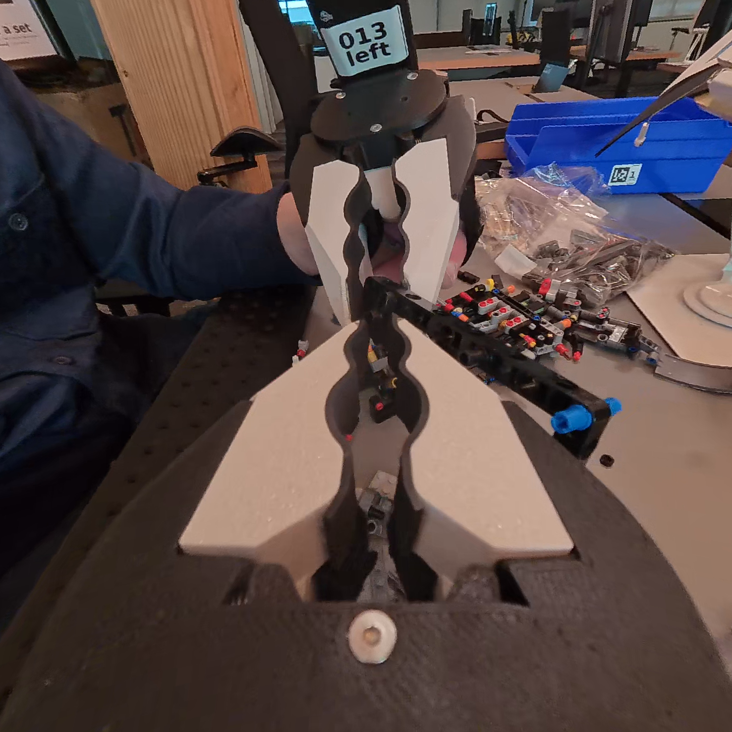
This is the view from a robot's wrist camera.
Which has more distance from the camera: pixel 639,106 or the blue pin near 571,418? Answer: Farther: pixel 639,106
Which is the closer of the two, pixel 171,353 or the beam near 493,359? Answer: Should be the beam near 493,359.
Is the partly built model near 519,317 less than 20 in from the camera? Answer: Yes.
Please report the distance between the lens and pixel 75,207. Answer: Estimated at 378 mm.
